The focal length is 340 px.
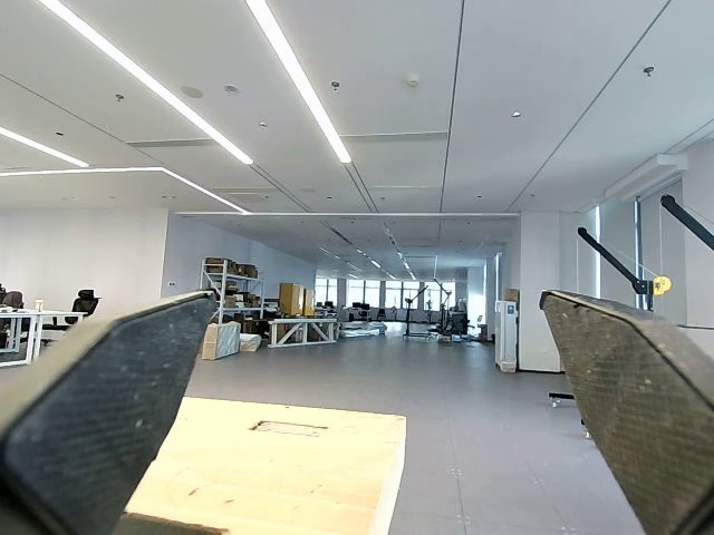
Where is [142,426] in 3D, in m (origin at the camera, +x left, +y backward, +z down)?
(0.044, -0.066, 0.028)

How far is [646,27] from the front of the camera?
5.766ft

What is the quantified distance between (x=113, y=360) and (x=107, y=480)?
0.066ft

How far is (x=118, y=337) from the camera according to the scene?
6.0 centimetres

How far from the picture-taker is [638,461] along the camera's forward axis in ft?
0.20

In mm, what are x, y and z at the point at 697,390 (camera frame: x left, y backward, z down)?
(-50, -51, 16)

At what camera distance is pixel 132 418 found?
63 millimetres

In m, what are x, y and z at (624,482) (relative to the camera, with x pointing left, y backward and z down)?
(-0.049, -0.065, 0.038)

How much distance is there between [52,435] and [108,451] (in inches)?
0.47

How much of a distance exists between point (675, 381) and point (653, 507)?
0.02 m

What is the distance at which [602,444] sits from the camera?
0.233ft

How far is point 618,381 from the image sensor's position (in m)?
0.07

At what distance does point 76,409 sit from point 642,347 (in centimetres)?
9.5

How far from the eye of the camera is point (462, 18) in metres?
1.87

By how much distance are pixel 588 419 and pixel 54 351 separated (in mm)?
105

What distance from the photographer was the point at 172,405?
2.98 inches

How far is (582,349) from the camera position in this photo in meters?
0.08
